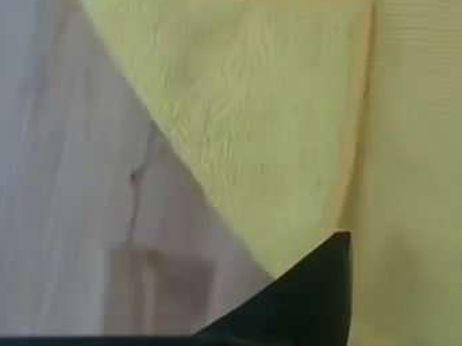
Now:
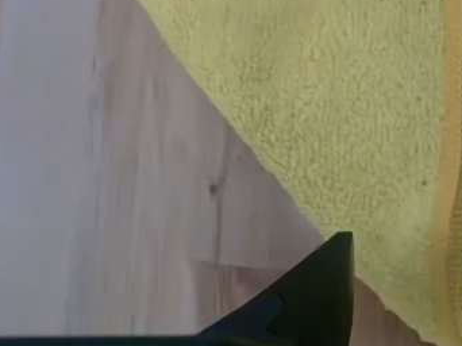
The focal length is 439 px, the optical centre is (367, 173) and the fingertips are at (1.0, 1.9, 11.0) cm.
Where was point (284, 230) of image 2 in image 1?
[193, 217]
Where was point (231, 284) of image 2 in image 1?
[142, 269]
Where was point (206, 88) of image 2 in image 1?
[134, 83]
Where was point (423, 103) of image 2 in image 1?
[327, 117]
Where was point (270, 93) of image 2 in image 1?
[191, 95]
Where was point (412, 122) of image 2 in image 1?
[315, 132]
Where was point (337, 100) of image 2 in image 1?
[251, 107]
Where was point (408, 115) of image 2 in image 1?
[313, 126]
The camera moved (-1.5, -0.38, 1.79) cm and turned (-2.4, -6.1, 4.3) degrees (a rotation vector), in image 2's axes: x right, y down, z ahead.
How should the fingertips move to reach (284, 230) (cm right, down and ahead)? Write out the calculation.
Same point in image 1: (193, 217)
Lens distortion: small
Without the rotation = (193, 217) rotated by (2.4, 6.1, -4.3) degrees = (249, 208)
Parallax in x = 249 - 284 = -35 px
Pixels from centre = 249 - 367 = -118 px
Depth = (focal length * move right - pixels from centre * move ahead) / parallax = (439 * (-1.5) - (-118) * 1.79) / (-35) = (-658.5 - (-211.22)) / (-35) = -447.28 / (-35) = 12.8 cm
Right of the camera = (x - centre x) * depth / focal length = (284 - 367) * 12.8 / 439 = -2.4 cm
Down from the camera = (y - centre y) * depth / focal length = (230 - 173) * 12.8 / 439 = 1.7 cm
From the fingertips = (right, down, depth) - fingertips = (-2.4, 1.7, 12.8) - (1.0, 1.9, 11.0) = (-3.4, -0.2, 1.8) cm
Between the fingers? no
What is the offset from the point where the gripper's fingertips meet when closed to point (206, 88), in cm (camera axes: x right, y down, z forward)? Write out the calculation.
Same point in image 1: (134, 83)
Lens distortion: small
Without the rotation = (134, 83) rotated by (2.4, 6.1, -4.3) degrees = (183, 84)
Parallax in x = 183 - 206 = -23 px
Pixels from centre = 183 - 367 = -184 px
Depth = (focal length * move right - pixels from centre * move ahead) / parallax = (439 * (-1.5) - (-184) * 1.79) / (-23) = (-658.5 - (-329.36)) / (-23) = -329.14 / (-23) = 14.3 cm
Right of the camera = (x - centre x) * depth / focal length = (206 - 367) * 14.3 / 439 = -5.2 cm
Down from the camera = (y - centre y) * depth / focal length = (88 - 173) * 14.3 / 439 = -2.8 cm
From the fingertips = (right, down, depth) - fingertips = (-5.2, -2.8, 14.3) - (1.0, 1.9, 11.0) = (-6.2, -4.7, 3.3) cm
Between the fingers? no
